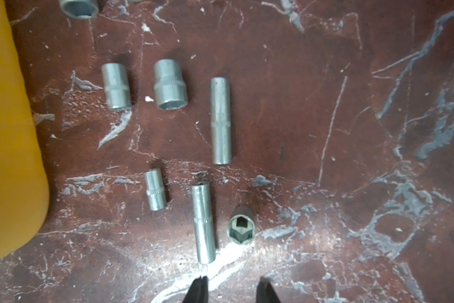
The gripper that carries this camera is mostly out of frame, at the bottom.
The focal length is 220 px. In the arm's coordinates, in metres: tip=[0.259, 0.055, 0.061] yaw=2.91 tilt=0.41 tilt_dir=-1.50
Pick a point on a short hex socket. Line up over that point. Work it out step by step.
Short hex socket: pixel (113, 71)
Spot straight below the gripper: (241, 238)
Error right in the image ≈ -0.075 m
Error up in the image ≈ 0.097 m
Image right, in the arm's axes = (cos(yaw), sin(yaw)) = (cos(2.91), sin(2.91)) = (-0.973, 0.230)
Image up, in the arm's axes = (-sin(yaw), cos(yaw)) = (-0.230, -0.973)
Move = error right · image right + error up · image up = -0.075 · (-0.973, 0.230) + 0.097 · (-0.230, -0.973) = (0.051, -0.112) m
New position = tip + move = (0.259, 0.055) + (0.051, -0.112) = (0.310, -0.057) m
Distance to move = √(0.051² + (-0.112)²) = 0.123 m
Lined up before moving (within 0.02 m)? 0.123 ≥ 0.02, so no
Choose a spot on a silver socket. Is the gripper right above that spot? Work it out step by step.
Silver socket: pixel (200, 191)
Spot straight below the gripper: (241, 238)
Error right in the image ≈ -0.024 m
Error up in the image ≈ 0.030 m
Image right, in the arm's axes = (cos(yaw), sin(yaw)) = (cos(2.91), sin(2.91)) = (-0.973, 0.230)
Image up, in the arm's axes = (-sin(yaw), cos(yaw)) = (-0.230, -0.973)
Move = error right · image right + error up · image up = -0.024 · (-0.973, 0.230) + 0.030 · (-0.230, -0.973) = (0.016, -0.035) m
New position = tip + move = (0.259, 0.055) + (0.016, -0.035) = (0.275, 0.020) m
Distance to move = √(0.016² + (-0.035)²) = 0.038 m
Lined up (within 0.02 m)? 0.038 ≥ 0.02, so no
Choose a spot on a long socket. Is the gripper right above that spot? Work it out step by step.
Long socket: pixel (220, 86)
Spot straight below the gripper: (241, 238)
Error right in the image ≈ -0.011 m
Error up in the image ≈ 0.088 m
Image right, in the arm's axes = (cos(yaw), sin(yaw)) = (cos(2.91), sin(2.91)) = (-0.973, 0.230)
Image up, in the arm's axes = (-sin(yaw), cos(yaw)) = (-0.230, -0.973)
Move = error right · image right + error up · image up = -0.011 · (-0.973, 0.230) + 0.088 · (-0.230, -0.973) = (-0.010, -0.088) m
New position = tip + move = (0.259, 0.055) + (-0.010, -0.088) = (0.249, -0.033) m
Distance to move = √((-0.010)² + (-0.088)²) = 0.089 m
Lined up (within 0.02 m)? 0.089 ≥ 0.02, so no
